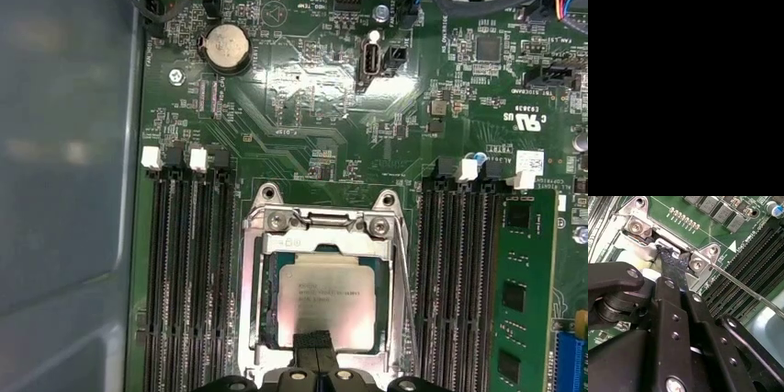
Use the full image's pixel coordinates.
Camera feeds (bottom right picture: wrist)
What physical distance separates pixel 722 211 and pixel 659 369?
0.352 ft

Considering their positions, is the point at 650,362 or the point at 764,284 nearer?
the point at 650,362

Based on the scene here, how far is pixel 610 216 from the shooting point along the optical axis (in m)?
0.142

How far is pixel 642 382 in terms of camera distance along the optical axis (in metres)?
0.067

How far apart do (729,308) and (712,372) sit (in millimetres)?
109

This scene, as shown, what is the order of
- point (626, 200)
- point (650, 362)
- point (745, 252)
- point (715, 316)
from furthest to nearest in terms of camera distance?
point (715, 316), point (745, 252), point (626, 200), point (650, 362)

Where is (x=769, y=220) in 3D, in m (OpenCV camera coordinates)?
(0.050, -0.045, 0.159)

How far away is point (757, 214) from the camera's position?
0.157m

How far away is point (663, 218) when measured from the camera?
0.490ft

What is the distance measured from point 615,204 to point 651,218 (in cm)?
2.3

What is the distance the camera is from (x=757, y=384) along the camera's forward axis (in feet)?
0.356

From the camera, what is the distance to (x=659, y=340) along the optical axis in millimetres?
77

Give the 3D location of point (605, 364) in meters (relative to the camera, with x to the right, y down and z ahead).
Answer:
(-0.022, 0.019, 0.066)

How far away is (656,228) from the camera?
0.146m

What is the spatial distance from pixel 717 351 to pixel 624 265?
5.6 cm

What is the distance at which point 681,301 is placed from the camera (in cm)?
12.6

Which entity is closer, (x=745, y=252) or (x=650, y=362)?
(x=650, y=362)
